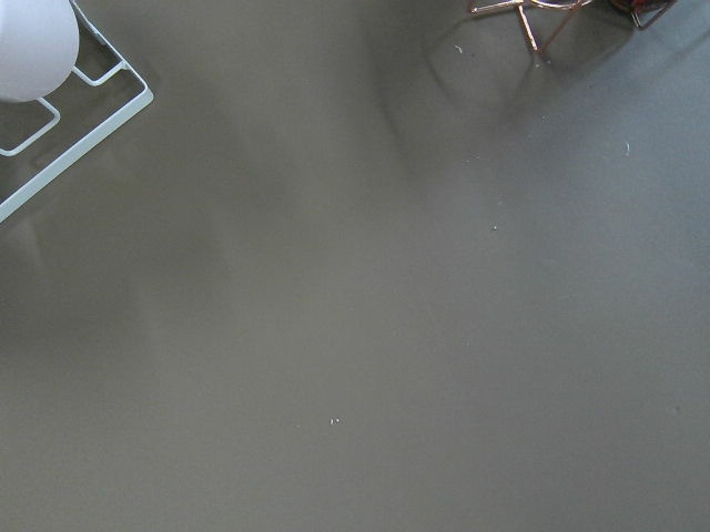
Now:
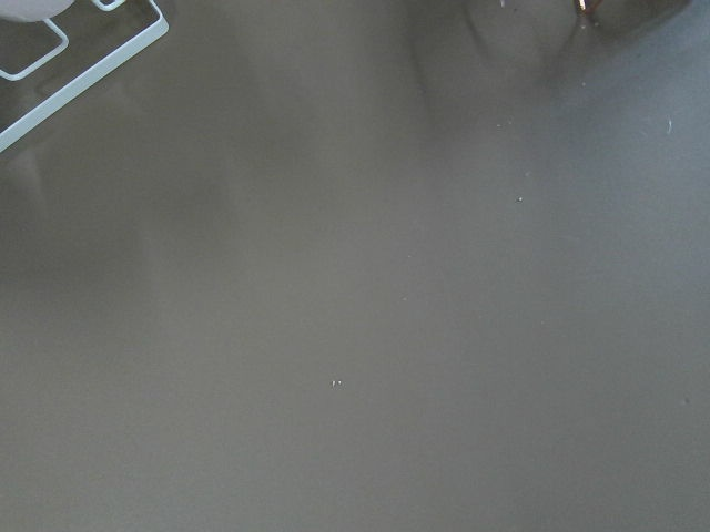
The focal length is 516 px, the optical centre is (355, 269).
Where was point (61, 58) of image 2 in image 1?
[53, 132]
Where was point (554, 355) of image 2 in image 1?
[544, 374]
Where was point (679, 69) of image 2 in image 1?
[630, 96]
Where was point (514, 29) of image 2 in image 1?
[473, 73]
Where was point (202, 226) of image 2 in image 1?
[195, 278]
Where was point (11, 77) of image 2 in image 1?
[7, 153]
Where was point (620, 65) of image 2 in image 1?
[575, 97]
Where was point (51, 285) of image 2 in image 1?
[52, 346]
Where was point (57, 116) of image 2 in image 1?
[52, 186]
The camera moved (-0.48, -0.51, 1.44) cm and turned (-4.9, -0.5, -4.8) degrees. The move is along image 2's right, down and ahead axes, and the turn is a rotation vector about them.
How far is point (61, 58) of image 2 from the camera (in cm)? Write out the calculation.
In image 1: (53, 132)
Lens distortion: small
Without the rotation = (53, 132) rotated by (4.9, 0.5, 4.8) degrees = (65, 59)
Parallax in x = 65 - 61 = 4 px, too small to triangulate
Estimated depth ≈ 32.5 cm
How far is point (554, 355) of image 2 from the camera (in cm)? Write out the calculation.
In image 1: (544, 374)
Lens distortion: small
Without the rotation = (544, 374) rotated by (4.9, 0.5, 4.8) degrees = (539, 344)
Parallax in x = 539 - 554 = -15 px
Pixels from centre = 539 - 355 = 184 px
Depth = (focal length * move right - pixels from centre * move ahead) / parallax = (516 * (-0.48) - 184 * 1.44) / (-15) = (-247.68 - 264.96) / (-15) = -512.64 / (-15) = 34.2 cm
